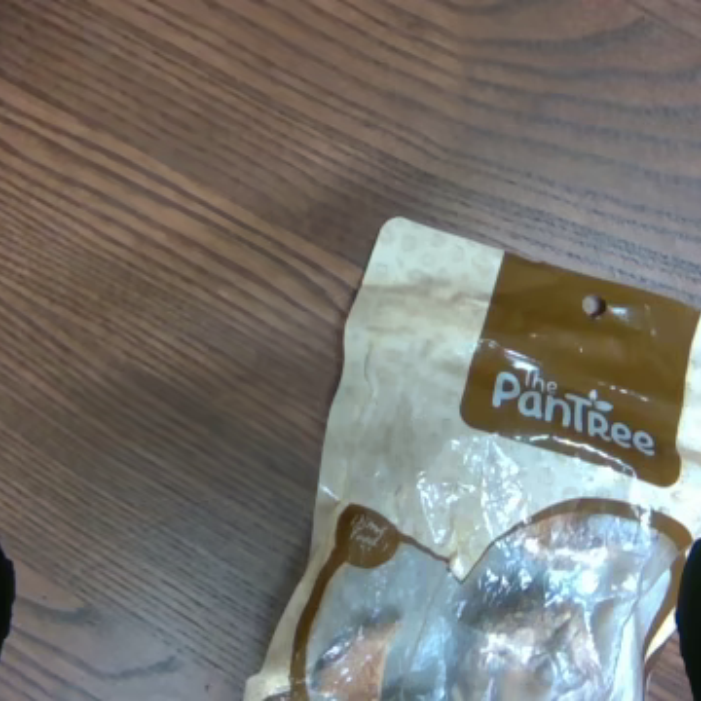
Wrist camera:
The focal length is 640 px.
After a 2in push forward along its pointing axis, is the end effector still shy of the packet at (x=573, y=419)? yes
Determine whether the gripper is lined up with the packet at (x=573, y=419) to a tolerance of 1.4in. no
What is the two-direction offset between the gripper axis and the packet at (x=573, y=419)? 3.0in right; 1.3in down
